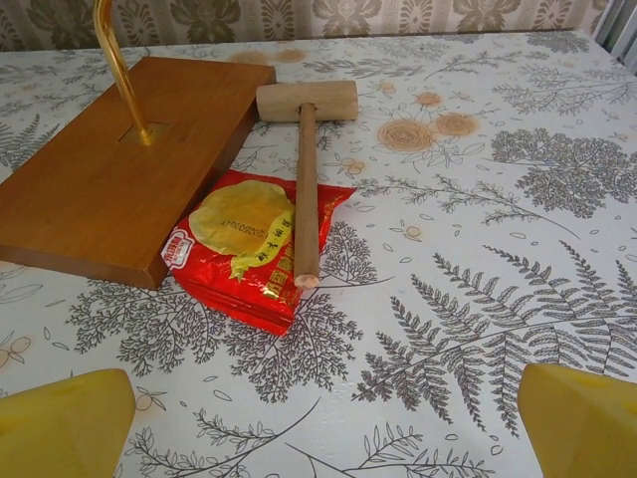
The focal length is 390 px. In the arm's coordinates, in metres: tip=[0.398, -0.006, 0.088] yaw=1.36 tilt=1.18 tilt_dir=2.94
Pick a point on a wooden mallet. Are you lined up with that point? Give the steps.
Wooden mallet: pixel (305, 149)
Spot straight below the gripper: (330, 462)
Gap right in the picture ~ -0.010 m
Gap up in the picture ~ 0.166 m
Picture right, in the arm's axes = (cos(yaw), sin(yaw)) = (cos(1.36), sin(1.36)) = (0.209, 0.978)
Picture up, in the arm's axes = (-sin(yaw), cos(yaw)) = (-0.978, 0.209)
Move = gap right * picture right + gap up * picture up = -0.010 * (0.209, 0.978) + 0.166 * (-0.978, 0.209) = (-0.164, 0.025) m
New position = tip + move = (0.398, -0.006) + (-0.164, 0.025) = (0.234, 0.019) m
Distance to move = sqrt((-0.164)**2 + 0.025**2) = 0.166 m
Lined up (within 0.02 m)? 0.166 >= 0.02, so no
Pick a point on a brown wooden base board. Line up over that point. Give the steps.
Brown wooden base board: pixel (109, 179)
Spot straight below the gripper: (330, 462)
Gap right in the picture ~ -0.127 m
Gap up in the picture ~ 0.148 m
Picture right, in the arm's axes = (cos(yaw), sin(yaw)) = (cos(1.36), sin(1.36)) = (0.209, 0.978)
Picture up, in the arm's axes = (-sin(yaw), cos(yaw)) = (-0.978, 0.209)
Move = gap right * picture right + gap up * picture up = -0.127 * (0.209, 0.978) + 0.148 * (-0.978, 0.209) = (-0.171, -0.093) m
New position = tip + move = (0.398, -0.006) + (-0.171, -0.093) = (0.227, -0.099) m
Distance to move = sqrt((-0.171)**2 + (-0.093)**2) = 0.195 m
Lined up before moving (within 0.02 m)? 0.195 >= 0.02, so no
